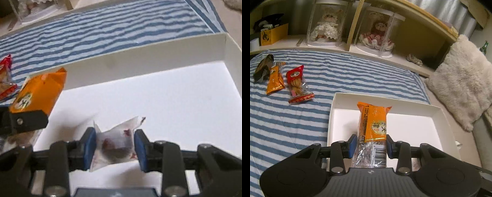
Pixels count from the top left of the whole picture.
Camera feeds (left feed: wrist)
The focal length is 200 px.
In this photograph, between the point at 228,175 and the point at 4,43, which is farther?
the point at 4,43

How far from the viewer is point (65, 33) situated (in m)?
0.45

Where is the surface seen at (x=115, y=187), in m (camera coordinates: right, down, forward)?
(-0.006, 0.103, 0.218)

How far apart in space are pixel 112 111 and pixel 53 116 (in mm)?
99

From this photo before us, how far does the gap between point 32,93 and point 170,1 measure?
1.251 ft

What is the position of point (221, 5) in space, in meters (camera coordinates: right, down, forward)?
(0.244, -0.220, 0.407)

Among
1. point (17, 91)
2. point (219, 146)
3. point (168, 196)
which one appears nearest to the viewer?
point (168, 196)

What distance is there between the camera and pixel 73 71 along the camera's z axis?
313mm

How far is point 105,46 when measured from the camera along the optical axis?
1.236 ft

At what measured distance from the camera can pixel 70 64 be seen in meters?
0.30

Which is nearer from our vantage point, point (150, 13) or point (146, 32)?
point (146, 32)

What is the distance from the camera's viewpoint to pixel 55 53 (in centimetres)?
40.7

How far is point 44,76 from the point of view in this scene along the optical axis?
0.22m

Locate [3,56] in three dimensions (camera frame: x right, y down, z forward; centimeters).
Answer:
(-31.2, -10.6, 46.3)

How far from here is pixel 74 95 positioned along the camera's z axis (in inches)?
12.80

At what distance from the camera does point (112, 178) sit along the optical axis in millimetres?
226

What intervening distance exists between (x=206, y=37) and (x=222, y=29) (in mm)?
100

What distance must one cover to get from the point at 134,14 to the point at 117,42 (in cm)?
10.4

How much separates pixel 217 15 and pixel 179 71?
0.18 metres

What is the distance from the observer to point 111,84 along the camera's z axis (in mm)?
319

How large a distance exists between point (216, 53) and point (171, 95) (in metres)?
0.10

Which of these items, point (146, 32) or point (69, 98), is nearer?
point (69, 98)

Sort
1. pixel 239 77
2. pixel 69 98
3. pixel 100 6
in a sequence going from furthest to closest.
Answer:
pixel 100 6 > pixel 69 98 > pixel 239 77
